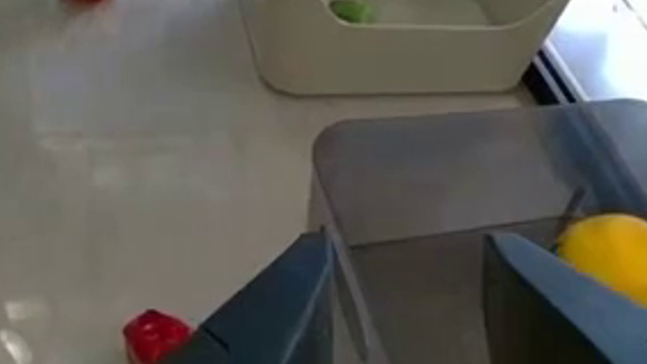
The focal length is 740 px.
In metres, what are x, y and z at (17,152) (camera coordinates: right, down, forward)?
(-0.154, -0.015, 0.379)

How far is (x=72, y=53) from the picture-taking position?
43.7 centimetres

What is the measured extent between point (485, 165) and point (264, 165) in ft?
0.390

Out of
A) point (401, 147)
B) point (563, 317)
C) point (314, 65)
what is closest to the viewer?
point (563, 317)

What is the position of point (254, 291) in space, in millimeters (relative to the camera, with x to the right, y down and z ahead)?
(-7, 12, 83)

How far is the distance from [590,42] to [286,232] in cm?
204.4

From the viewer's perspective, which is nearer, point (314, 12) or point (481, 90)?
point (314, 12)

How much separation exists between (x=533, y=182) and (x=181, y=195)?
0.595 ft

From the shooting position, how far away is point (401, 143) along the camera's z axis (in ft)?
1.091

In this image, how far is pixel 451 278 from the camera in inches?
14.70

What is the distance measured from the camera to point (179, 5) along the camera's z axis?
1.602 feet

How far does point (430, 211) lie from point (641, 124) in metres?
0.115

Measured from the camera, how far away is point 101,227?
357mm

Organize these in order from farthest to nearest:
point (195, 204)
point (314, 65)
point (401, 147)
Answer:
point (314, 65) → point (195, 204) → point (401, 147)

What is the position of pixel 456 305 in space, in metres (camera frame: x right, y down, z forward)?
(0.065, 0.060, 0.362)

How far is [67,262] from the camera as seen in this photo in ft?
1.120

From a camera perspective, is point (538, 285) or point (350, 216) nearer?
point (538, 285)

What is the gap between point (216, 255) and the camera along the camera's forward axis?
35.8 cm

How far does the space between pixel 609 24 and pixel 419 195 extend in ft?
7.088

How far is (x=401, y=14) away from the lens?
523 mm

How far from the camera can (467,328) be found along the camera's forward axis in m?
0.353

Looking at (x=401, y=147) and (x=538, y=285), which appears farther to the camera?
(x=401, y=147)

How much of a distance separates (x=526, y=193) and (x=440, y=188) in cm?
5.5
